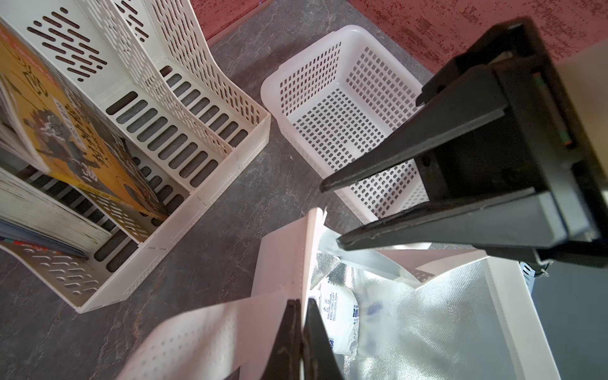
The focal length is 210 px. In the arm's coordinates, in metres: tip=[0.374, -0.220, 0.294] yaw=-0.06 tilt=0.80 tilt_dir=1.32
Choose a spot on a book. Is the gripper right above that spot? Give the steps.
Book: pixel (70, 145)
Spot straight below the gripper: (269, 275)
Error right in the picture ≈ -0.179 m
Error up in the picture ≈ 0.106 m
Picture right, in the arm's axes = (cos(yaw), sin(yaw)) = (cos(-0.06), sin(-0.06)) = (0.998, -0.060)
Picture up, in the arm's axes = (-sin(yaw), cos(yaw)) = (0.060, 0.998)
Move = error right × picture right + error up × picture up = -0.179 × (0.998, -0.060) + 0.106 × (0.060, 0.998) = (-0.172, 0.117) m
New position = tip + move = (0.374, -0.220) + (-0.172, 0.117) = (0.202, -0.103) m
Distance to move = √((-0.172)² + 0.117²) = 0.208 m
Lined up (within 0.02 m)? 0.208 ≥ 0.02, so no
